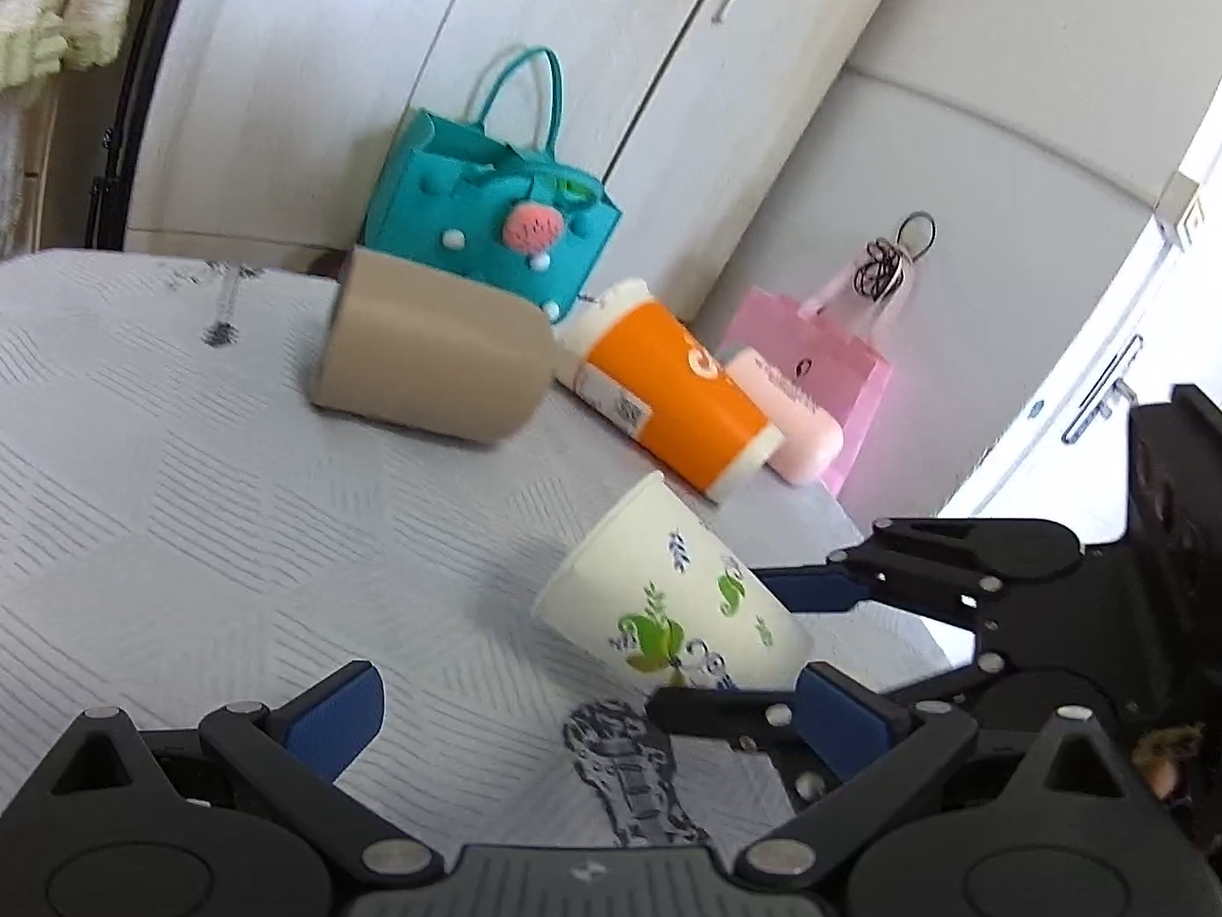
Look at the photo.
[INFO] the teal felt bag near (x=481, y=208) compared to the beige cup near (x=432, y=351), nearer: The beige cup.
[INFO] true width of the orange cup near (x=637, y=367): 6.9 cm.
[INFO] length of the orange cup near (x=637, y=367): 13.4 cm.
[INFO] closer to viewer the orange cup near (x=637, y=367) vs the pink bottle near (x=812, y=441): The orange cup.
[INFO] the pink bag near (x=812, y=339) camera distance: 96.7 cm.
[INFO] width across the beige cup near (x=432, y=351): 7.2 cm.
